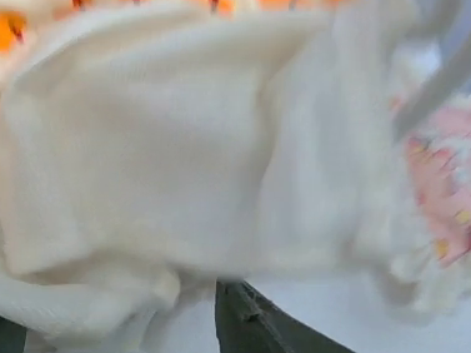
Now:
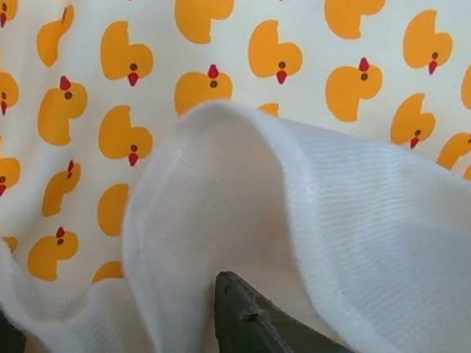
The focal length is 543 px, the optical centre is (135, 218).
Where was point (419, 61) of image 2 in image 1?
out of view
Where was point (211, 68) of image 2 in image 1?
out of view
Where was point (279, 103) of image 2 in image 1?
out of view
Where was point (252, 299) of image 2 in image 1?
on the gripper
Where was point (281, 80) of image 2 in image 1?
out of view
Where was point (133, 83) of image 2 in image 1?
out of view
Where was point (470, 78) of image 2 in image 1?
out of view
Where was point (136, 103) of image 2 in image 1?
out of view
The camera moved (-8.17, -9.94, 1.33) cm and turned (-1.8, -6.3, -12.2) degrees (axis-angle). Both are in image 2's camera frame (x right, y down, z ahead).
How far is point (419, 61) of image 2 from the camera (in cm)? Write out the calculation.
Match in image 1: out of view, so can't triangulate
Estimated depth ≈ 15.5 cm
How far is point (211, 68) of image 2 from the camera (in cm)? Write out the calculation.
Match in image 1: out of view, so can't triangulate
Estimated depth ≈ 14.0 cm
